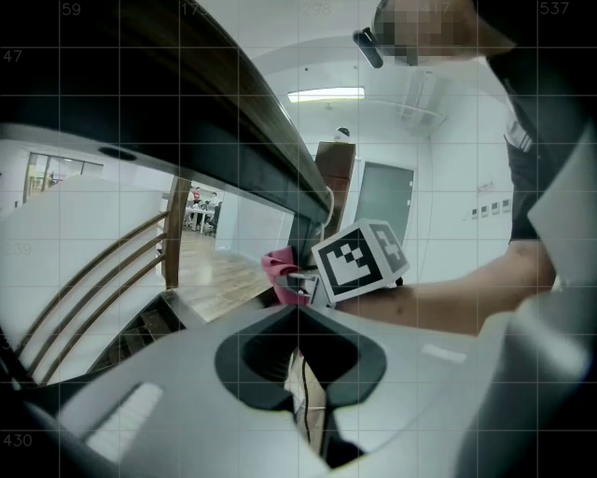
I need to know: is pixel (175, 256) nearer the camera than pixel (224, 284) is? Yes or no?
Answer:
Yes
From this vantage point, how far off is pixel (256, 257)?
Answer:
8.8 ft
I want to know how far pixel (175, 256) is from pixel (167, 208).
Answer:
1.4 ft
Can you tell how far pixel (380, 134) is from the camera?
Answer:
6.0 ft
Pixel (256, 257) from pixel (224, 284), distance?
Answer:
3.9 ft
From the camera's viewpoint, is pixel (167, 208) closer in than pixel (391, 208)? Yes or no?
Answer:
Yes
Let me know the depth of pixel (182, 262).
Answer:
5.3 ft
